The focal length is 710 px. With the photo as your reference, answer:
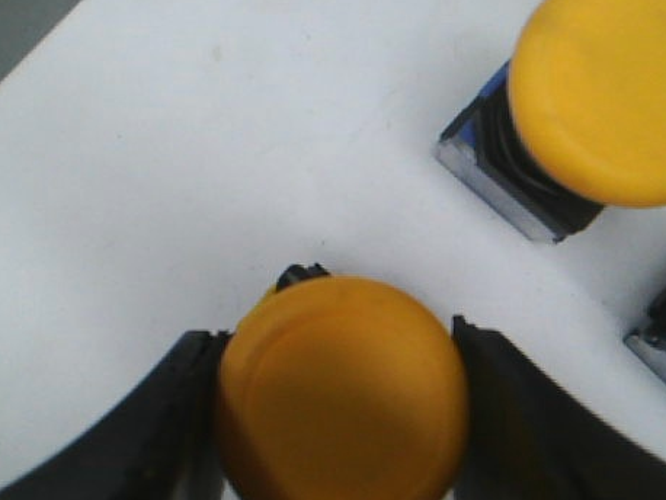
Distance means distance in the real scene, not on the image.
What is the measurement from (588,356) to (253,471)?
10.6cm

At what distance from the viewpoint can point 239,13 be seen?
184 millimetres

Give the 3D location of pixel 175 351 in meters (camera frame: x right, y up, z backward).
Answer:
(-0.024, -0.015, -0.110)

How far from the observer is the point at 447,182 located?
0.181 m

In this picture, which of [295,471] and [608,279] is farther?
[608,279]

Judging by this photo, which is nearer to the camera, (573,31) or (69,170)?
(573,31)

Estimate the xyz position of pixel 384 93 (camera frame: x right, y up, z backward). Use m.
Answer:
(0.013, 0.040, -0.182)

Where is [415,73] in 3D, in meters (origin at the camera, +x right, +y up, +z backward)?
(0.021, 0.046, -0.182)

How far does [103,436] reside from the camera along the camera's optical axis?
3.36 inches

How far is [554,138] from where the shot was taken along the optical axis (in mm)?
106

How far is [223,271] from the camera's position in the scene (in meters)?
0.180

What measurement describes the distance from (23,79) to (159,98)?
0.035 metres

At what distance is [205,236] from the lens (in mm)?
181

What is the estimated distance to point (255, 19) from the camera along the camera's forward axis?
184 mm

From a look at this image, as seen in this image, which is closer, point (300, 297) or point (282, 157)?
point (300, 297)

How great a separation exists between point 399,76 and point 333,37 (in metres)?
0.020

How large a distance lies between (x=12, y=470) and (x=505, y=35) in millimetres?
164

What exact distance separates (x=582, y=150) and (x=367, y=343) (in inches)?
1.69

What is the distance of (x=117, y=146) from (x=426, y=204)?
0.264ft

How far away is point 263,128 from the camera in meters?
0.182

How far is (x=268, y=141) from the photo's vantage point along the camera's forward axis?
7.16 inches
